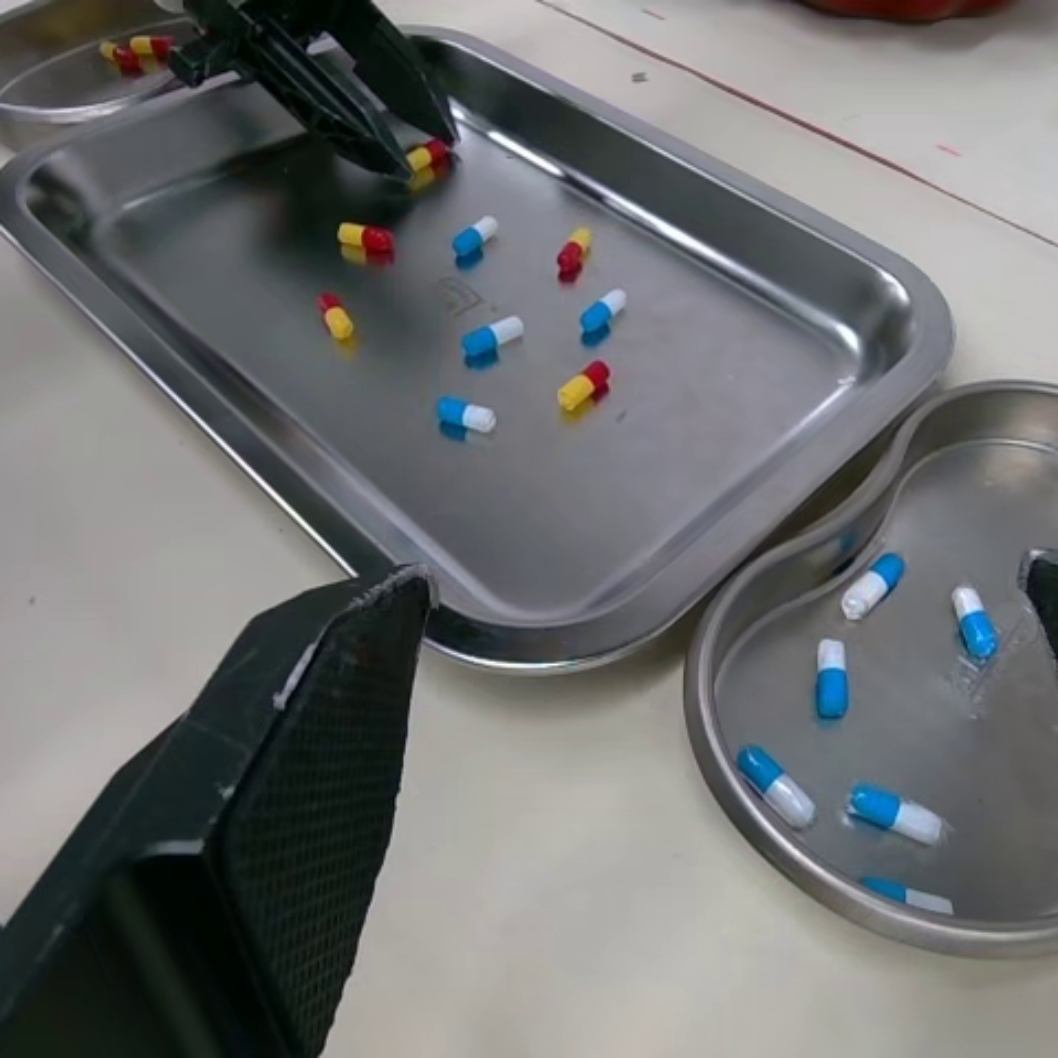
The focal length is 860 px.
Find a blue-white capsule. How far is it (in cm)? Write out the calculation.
Pixel: (979, 633)
Opposite edges: (956, 587), (989, 657)
Size in the image = √((989 - 956)² + (657 - 587)²) = 77 px
Actual size ≈ 2.0 cm
Distance = focal length × actual size / size in the image = 860 × 2.0 / 77 = 22.3 cm
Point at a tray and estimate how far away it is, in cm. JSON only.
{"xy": [772, 342], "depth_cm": 30.1}
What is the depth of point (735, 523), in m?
0.222
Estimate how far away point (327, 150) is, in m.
0.365
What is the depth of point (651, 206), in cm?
34.0
